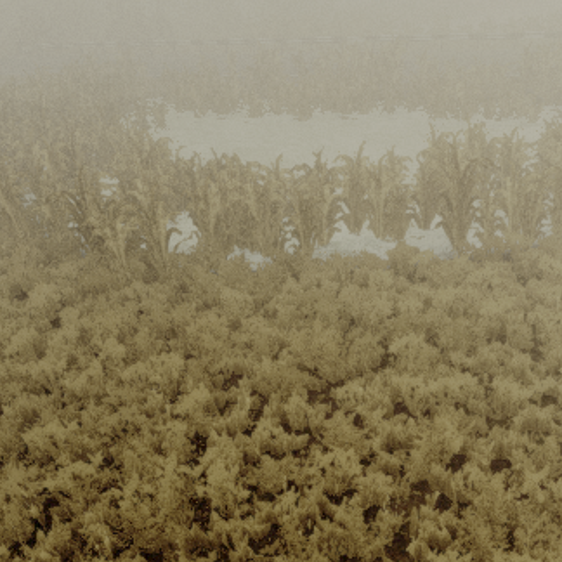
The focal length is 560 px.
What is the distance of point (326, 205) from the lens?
1217 centimetres

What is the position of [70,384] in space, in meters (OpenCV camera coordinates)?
(-2.92, 1.50, 7.91)

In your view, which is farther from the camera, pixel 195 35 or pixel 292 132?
pixel 195 35

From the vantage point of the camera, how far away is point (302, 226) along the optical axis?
35.6 ft

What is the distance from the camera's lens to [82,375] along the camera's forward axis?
7.98 meters

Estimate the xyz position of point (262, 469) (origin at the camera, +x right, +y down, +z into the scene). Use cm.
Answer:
(-20, 213, 601)

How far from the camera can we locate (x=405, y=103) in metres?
24.5

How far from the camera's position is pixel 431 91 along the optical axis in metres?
22.2

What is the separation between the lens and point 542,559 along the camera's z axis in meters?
4.67

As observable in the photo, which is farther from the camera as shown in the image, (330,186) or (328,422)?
(330,186)

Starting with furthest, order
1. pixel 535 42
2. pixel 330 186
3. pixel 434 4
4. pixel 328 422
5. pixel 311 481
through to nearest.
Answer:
pixel 434 4 > pixel 535 42 > pixel 330 186 > pixel 328 422 > pixel 311 481

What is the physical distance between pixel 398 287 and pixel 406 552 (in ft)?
17.9

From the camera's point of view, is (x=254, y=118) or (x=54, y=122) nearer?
(x=54, y=122)

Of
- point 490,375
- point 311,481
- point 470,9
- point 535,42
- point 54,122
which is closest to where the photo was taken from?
point 311,481

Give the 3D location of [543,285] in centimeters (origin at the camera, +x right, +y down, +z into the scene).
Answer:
(454, 10, 933)

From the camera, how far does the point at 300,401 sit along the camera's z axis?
23.5ft

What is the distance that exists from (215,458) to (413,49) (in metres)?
34.5

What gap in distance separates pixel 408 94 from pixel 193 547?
829 inches

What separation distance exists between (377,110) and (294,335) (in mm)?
18715

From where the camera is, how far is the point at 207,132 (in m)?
25.1

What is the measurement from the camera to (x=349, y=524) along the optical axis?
5.00 metres

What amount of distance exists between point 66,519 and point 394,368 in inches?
180
